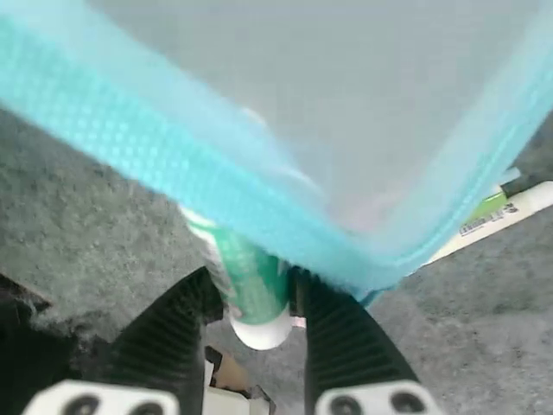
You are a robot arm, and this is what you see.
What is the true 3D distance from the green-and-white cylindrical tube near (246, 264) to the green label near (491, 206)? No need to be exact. about 14 cm
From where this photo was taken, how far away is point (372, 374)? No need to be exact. about 8 cm
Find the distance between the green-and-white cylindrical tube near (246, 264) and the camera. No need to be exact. about 10 cm
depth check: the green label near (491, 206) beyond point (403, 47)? yes
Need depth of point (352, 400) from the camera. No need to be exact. about 8 cm
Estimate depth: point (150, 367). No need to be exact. about 8 cm
